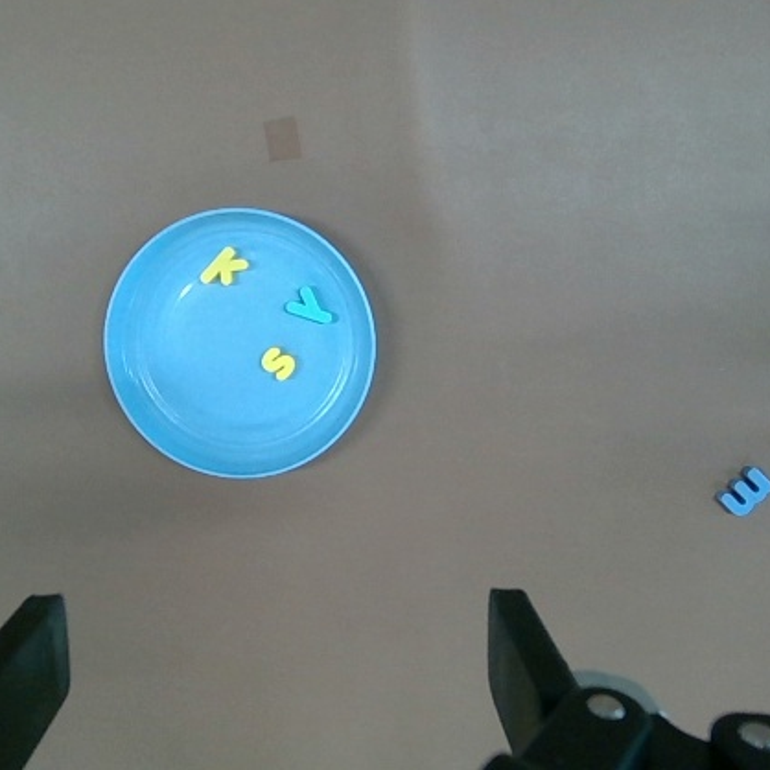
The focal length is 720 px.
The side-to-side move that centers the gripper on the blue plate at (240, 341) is 0.055 metres left.
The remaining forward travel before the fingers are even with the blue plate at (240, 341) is 0.375 metres.
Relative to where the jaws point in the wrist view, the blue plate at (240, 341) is 0.025 metres up.
